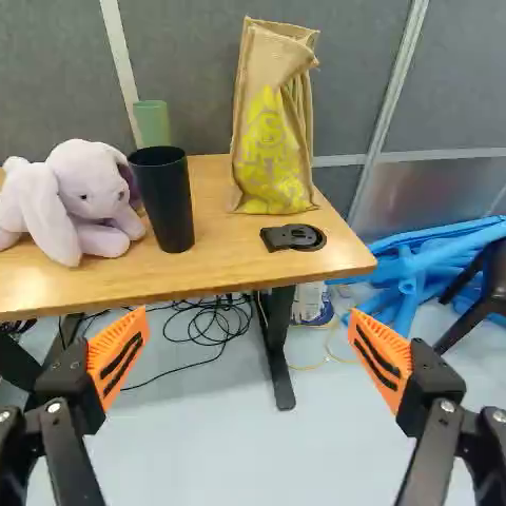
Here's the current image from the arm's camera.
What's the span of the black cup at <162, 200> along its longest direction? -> 7.0 in
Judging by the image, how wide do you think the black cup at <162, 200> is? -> 2.9 in
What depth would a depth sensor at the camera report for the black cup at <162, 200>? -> 15.2 in
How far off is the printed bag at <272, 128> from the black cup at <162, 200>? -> 8.7 in
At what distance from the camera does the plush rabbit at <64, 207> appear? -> 15.1 in
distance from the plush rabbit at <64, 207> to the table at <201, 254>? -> 8.8 in
